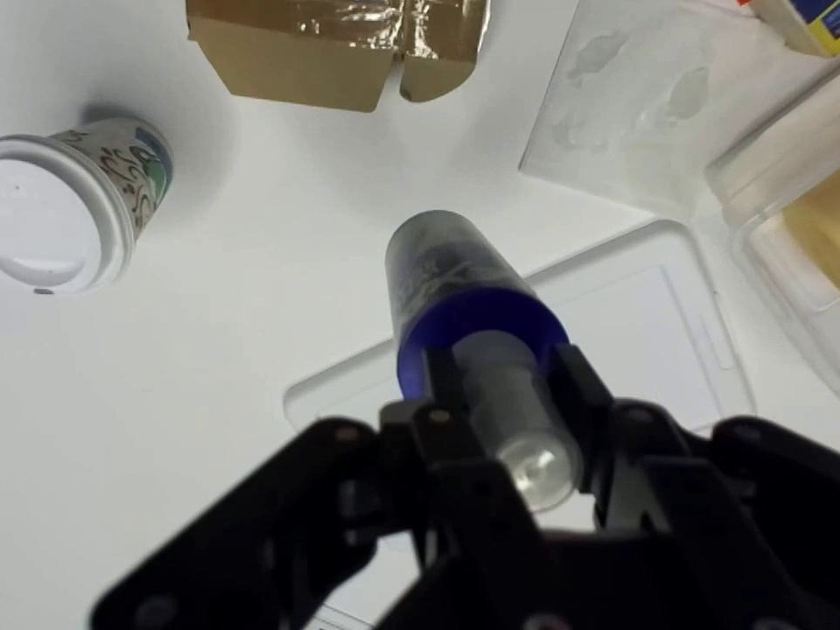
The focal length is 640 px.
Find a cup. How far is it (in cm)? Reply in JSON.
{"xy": [59, 193], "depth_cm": 31.3}
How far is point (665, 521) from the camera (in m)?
0.09
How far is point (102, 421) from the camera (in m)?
0.55
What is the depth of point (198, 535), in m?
0.09
